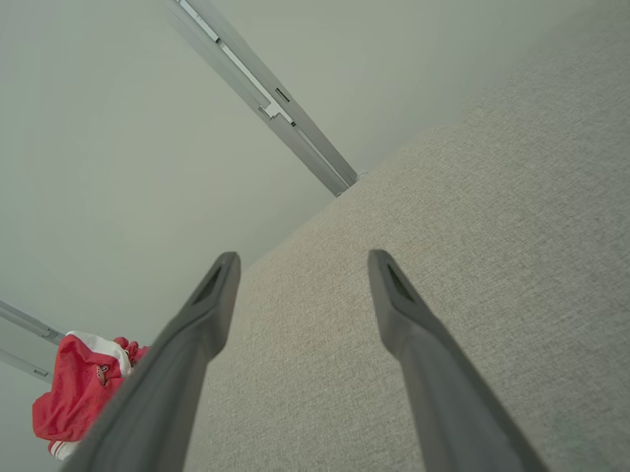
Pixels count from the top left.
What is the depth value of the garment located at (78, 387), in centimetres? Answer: 48.4 cm
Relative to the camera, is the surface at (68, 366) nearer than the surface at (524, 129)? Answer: no
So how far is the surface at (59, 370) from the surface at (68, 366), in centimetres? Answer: 1.4 cm
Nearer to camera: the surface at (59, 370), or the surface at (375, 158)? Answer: the surface at (59, 370)
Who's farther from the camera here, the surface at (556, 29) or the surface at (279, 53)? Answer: the surface at (279, 53)
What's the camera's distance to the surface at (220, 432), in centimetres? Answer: 29.1 cm
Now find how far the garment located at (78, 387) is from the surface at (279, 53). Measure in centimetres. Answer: 68.6 cm
